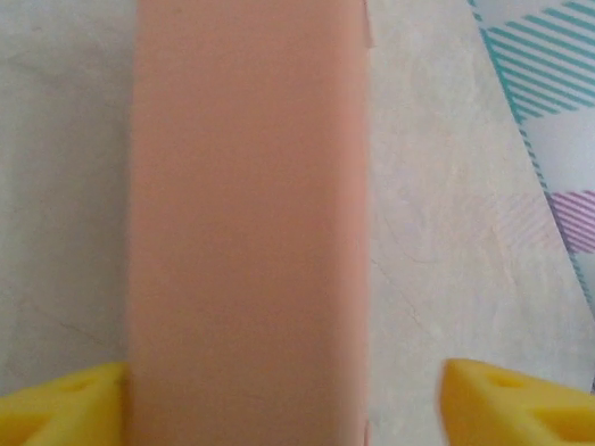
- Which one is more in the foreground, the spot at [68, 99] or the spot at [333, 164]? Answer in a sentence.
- Comparing the spot at [68, 99] and the spot at [333, 164], the smaller distance from the camera belongs to the spot at [333, 164].
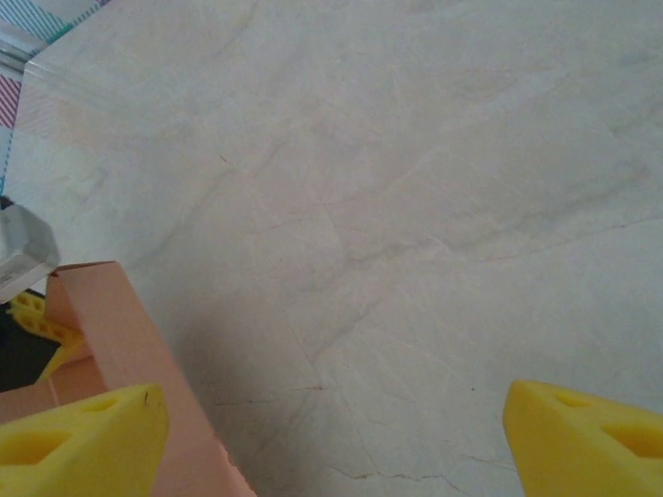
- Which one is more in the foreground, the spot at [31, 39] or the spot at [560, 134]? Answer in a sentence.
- Comparing the spot at [31, 39] and the spot at [560, 134], the smaller distance from the camera belongs to the spot at [560, 134].
